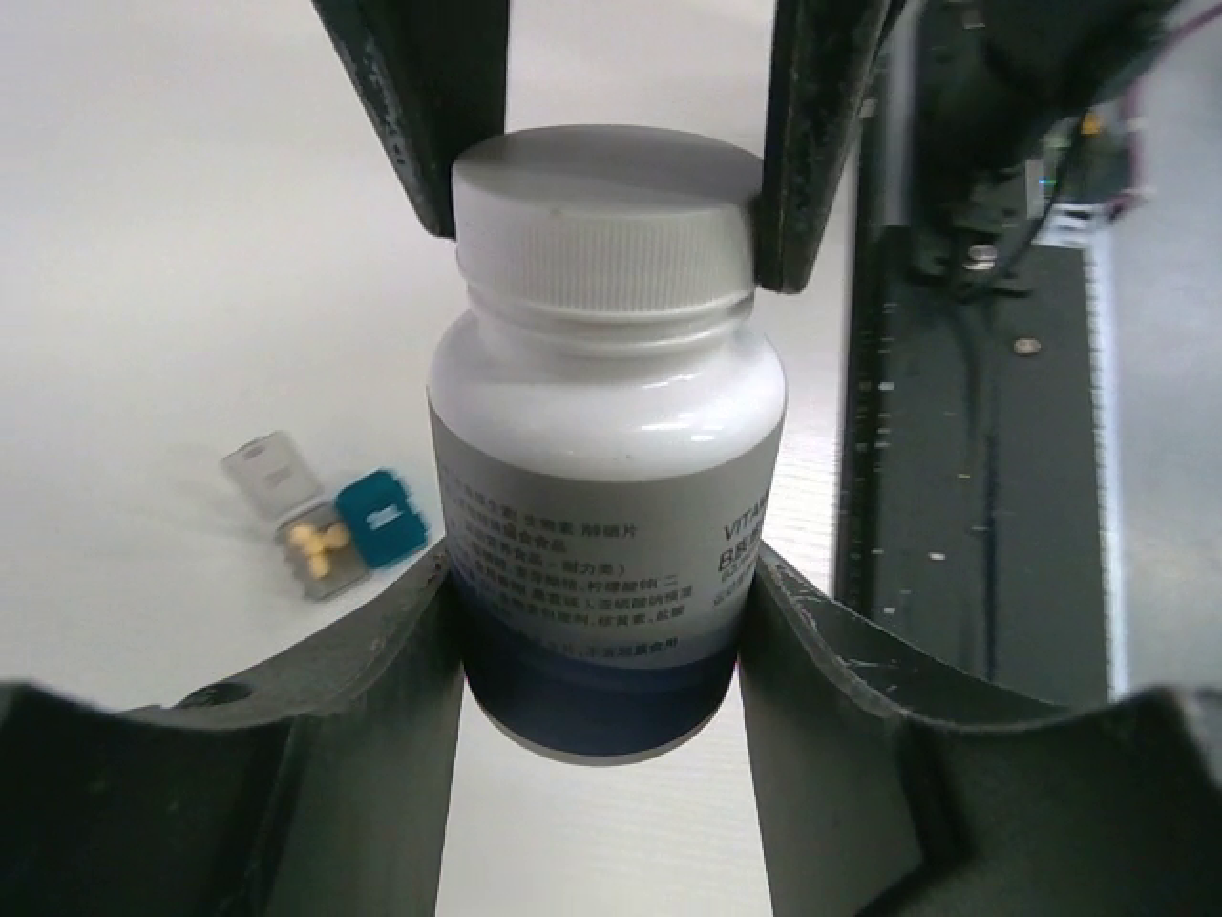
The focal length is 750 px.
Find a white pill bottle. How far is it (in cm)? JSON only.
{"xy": [608, 440], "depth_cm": 8.8}
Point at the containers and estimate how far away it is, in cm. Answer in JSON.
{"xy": [340, 520], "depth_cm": 33.4}
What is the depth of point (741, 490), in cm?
9.9
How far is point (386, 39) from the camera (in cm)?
7.6
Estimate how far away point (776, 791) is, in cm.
10.4
